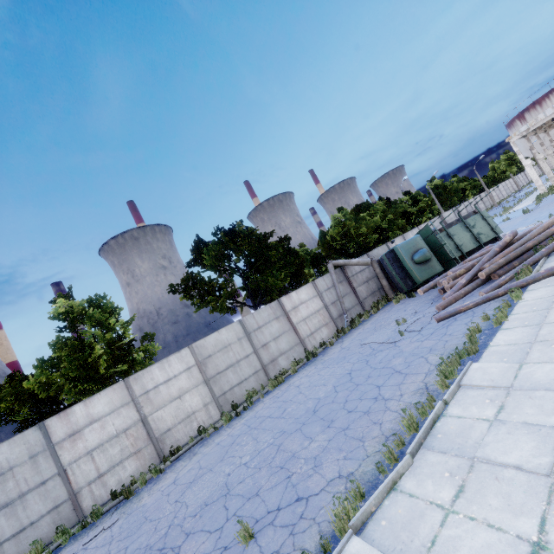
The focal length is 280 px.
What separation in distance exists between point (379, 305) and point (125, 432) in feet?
51.7

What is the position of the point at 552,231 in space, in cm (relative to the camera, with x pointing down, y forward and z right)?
(-221, 1345, 1338)

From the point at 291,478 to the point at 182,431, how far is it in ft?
24.7

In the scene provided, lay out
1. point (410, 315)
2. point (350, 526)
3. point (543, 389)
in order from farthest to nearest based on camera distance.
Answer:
1. point (410, 315)
2. point (543, 389)
3. point (350, 526)

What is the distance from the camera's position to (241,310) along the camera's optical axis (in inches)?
840

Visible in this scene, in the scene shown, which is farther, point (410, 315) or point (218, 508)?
point (410, 315)

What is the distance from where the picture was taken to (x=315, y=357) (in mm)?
15117

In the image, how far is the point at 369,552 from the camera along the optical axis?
3863mm

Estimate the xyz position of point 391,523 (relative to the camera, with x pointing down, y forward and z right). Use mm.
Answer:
(3716, 4180, 1731)

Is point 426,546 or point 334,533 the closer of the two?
point 426,546

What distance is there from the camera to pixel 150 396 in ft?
39.1

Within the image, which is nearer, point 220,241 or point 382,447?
point 382,447

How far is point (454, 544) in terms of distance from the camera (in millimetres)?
3516

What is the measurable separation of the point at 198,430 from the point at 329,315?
9955 mm

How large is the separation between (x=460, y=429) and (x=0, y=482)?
45.3 feet

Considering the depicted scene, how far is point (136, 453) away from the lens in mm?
11078

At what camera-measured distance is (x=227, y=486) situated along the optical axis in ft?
24.0

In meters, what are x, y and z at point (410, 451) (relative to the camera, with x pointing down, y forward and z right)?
(3.25, 5.16, 2.49)

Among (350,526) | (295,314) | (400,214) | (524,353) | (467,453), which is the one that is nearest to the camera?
(350,526)

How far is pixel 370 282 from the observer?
809 inches

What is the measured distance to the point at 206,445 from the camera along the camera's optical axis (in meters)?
10.8

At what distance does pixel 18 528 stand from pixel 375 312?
18.3 m

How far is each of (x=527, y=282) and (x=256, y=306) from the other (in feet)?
47.8
